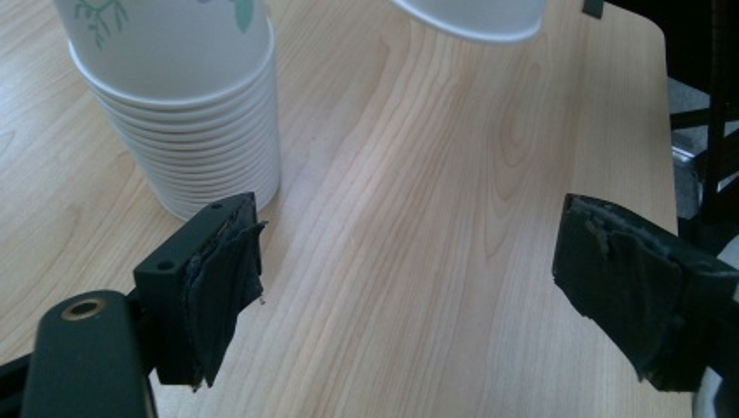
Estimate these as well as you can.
greater camera distance (the point at [337, 107], the point at [288, 239]) - The point at [337, 107]
greater camera distance (the point at [382, 171], the point at [128, 220]) - The point at [382, 171]
greater camera distance (the point at [138, 155], the point at [630, 197]) - The point at [630, 197]
depth of the point at [485, 392] - 189 millimeters
point-to-point distance the point at [138, 155]–the point at [128, 220] - 58 millimeters
